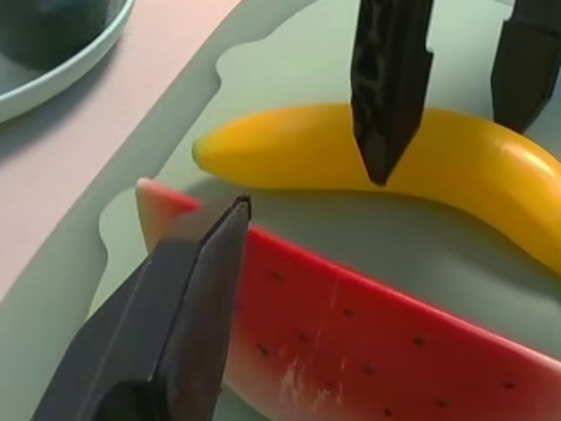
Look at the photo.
So how far away from us is the watermelon near (385,353) in this picture? (in centimeters) Tell me briefly. Depth: 17.2cm.
Can you tell me which is farther away, the spot at pixel (377,202) or the spot at pixel (312,16)? Tell me briefly. The spot at pixel (312,16) is further away.
What's the distance to the spot at pixel (474,108) from the camera position? (in centimeters) Tell me briefly. Close to 30.5cm.
In terms of distance from the camera, does the spot at pixel (455,43) exceed the spot at pixel (166,363)? (Y/N) Y.
Give me the depth of the spot at pixel (298,125). (in centimeters) Tell me briefly. Its depth is about 25.8cm.
